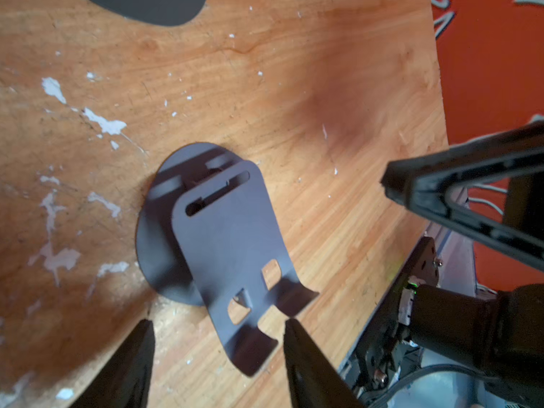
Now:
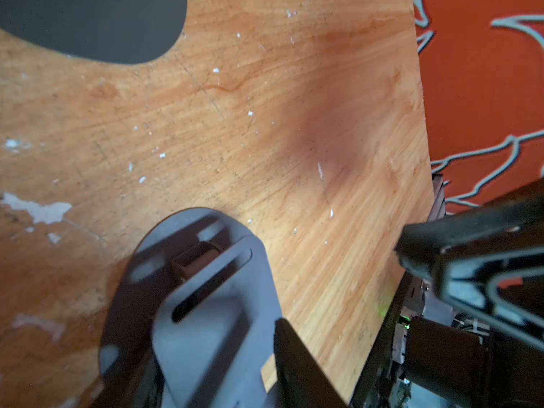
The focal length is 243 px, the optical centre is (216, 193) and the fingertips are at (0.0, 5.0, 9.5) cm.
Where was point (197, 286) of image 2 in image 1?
[205, 194]
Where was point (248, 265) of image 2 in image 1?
[246, 184]
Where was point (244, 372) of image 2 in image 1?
[246, 265]
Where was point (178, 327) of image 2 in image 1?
[191, 219]
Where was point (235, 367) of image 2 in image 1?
[241, 258]
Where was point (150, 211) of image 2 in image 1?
[179, 138]
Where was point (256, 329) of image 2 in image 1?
[254, 234]
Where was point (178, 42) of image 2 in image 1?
[202, 11]
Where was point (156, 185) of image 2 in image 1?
[184, 119]
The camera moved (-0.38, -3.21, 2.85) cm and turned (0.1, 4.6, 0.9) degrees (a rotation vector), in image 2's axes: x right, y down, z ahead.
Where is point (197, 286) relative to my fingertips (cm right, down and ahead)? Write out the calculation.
Match in image 1: (205, 194)
Lens distortion: small
Corrected for the turn = (205, 194) rotated by (-0.1, -4.6, -0.9) degrees = (185, 195)
Shift in y = 195 - 286 = -91 px
Pixels from centre = 195 - 193 = 2 px
Depth = (focal length * move down - pixels from centre * move ahead) / shift = (243 * (-3.21) - 2 * 2.85) / (-91) = (-780.03 - 5.7) / (-91) = -785.73 / (-91) = 8.6 cm
Right of the camera ≈ -0.7 cm
Down from the camera ≈ 3.1 cm
Offset = (right, down, depth) - fingertips = (-0.7, 3.1, 8.6) - (0.0, 5.0, 9.5) = (-0.7, -1.9, -0.9) cm
Between the fingers? no
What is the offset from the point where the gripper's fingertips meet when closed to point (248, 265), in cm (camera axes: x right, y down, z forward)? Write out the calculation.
Match in image 1: (246, 184)
Lens distortion: small
Corrected for the turn = (246, 184) rotated by (-0.1, -4.6, -0.9) degrees = (226, 184)
Shift in y = 184 - 265 = -81 px
Pixels from centre = 184 - 193 = -9 px
Depth = (focal length * move down - pixels from centre * move ahead) / shift = (243 * (-3.21) - (-9) * 2.85) / (-81) = (-780.03 - (-25.65)) / (-81) = -754.38 / (-81) = 9.3 cm
Right of the camera ≈ 1.2 cm
Down from the camera ≈ 2.6 cm
Offset = (right, down, depth) - fingertips = (1.2, 2.6, 9.3) - (0.0, 5.0, 9.5) = (1.2, -2.4, -0.2) cm
Between the fingers? no
